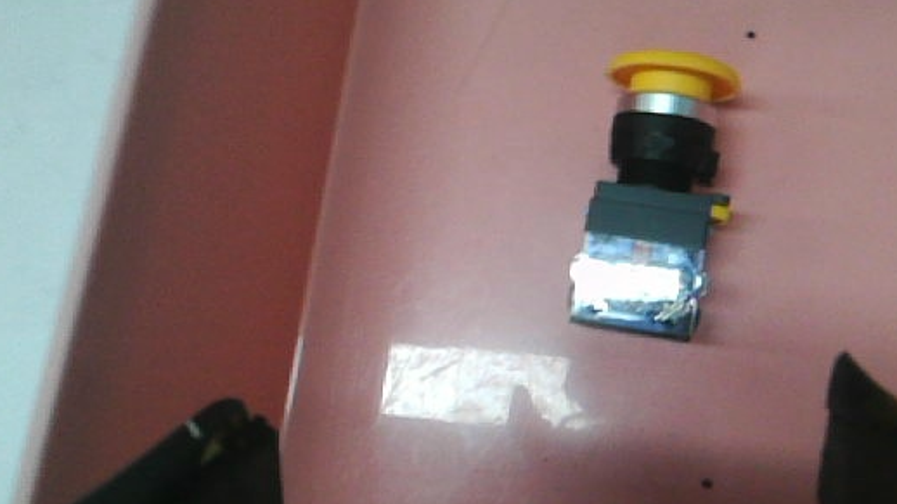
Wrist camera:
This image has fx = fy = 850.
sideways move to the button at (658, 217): right: 3.2 centimeters
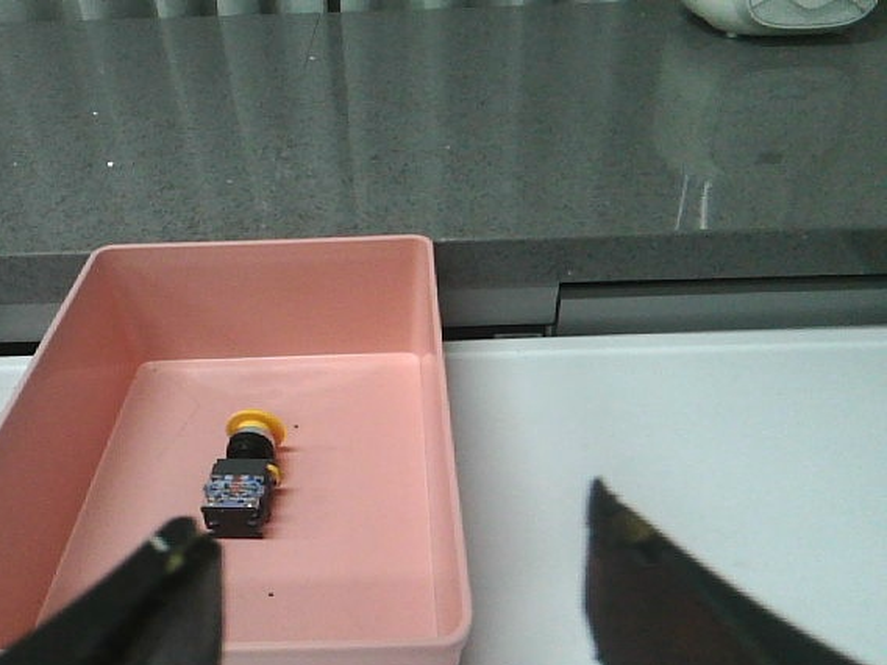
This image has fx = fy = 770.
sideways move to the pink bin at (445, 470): right: 2.6 centimeters
